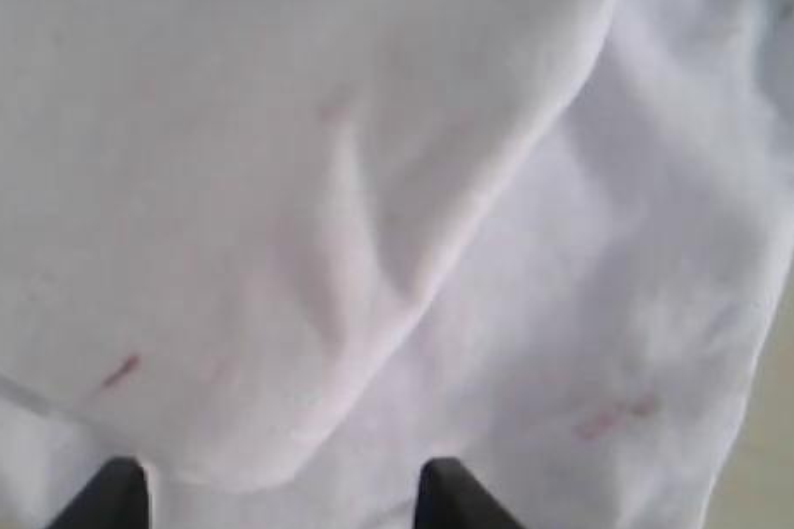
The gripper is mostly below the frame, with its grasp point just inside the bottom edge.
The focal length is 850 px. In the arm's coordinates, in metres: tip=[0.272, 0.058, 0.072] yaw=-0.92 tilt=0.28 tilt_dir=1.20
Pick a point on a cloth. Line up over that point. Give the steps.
Cloth: pixel (313, 261)
Where the gripper would land: (326, 405)
Gap right in the picture ≈ -0.004 m
Gap up in the picture ≈ 0.031 m
Picture right, in the arm's axes = (cos(yaw), sin(yaw)) = (cos(-0.92), sin(-0.92)) = (0.606, -0.796)
Picture up, in the arm's axes = (-sin(yaw), cos(yaw)) = (0.796, 0.606)
Move = gap right × picture right + gap up × picture up = -0.004 × (0.606, -0.796) + 0.031 × (0.796, 0.606) = (0.022, 0.022) m
Target = tip + move = (0.272, 0.058) + (0.022, 0.022) = (0.294, 0.080) m
Distance to move = √(0.022² + 0.022²) = 0.031 m
Lined up already (within 0.02 m)? 0.031 ≥ 0.02, so no
